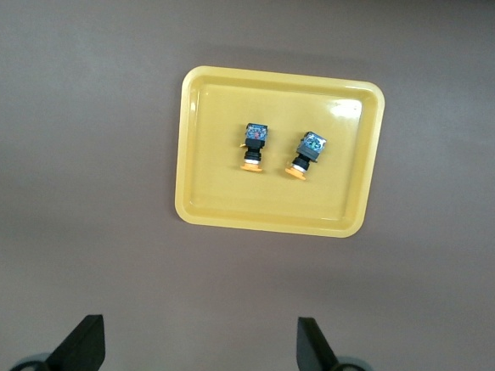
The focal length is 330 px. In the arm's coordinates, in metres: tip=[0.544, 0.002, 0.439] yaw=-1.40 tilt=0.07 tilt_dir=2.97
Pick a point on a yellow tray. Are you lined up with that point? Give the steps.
Yellow tray: pixel (218, 194)
Where the gripper would land: (223, 192)
Gap right in the picture ≈ -0.008 m
Gap up in the picture ≈ -0.005 m
Picture right, in the arm's axes = (cos(yaw), sin(yaw)) = (cos(-1.40), sin(-1.40)) = (0.170, -0.985)
Picture up, in the arm's axes = (-sin(yaw), cos(yaw)) = (0.985, 0.170)
Move = gap right × picture right + gap up × picture up = -0.008 × (0.170, -0.985) + (-0.005) × (0.985, 0.170) = (-0.006, 0.007) m
Target = tip + move = (0.544, 0.002) + (-0.006, 0.007) = (0.538, 0.009) m
Length of the move = √((-0.006)² + 0.007²) = 0.009 m
Lined up (within 0.02 m)? 0.009 < 0.02, so yes
